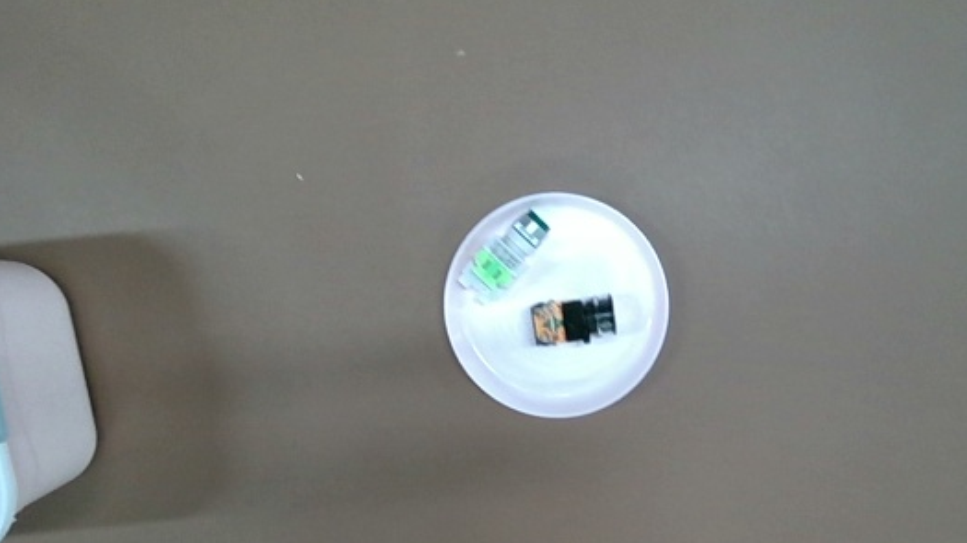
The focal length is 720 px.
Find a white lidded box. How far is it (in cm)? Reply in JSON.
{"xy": [10, 400], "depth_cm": 51.3}
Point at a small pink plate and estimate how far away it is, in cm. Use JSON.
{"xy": [555, 400], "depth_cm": 61.1}
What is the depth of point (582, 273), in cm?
59.5
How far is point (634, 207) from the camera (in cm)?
58.9
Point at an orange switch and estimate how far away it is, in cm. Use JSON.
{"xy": [573, 323], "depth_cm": 59.6}
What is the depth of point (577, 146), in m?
0.58
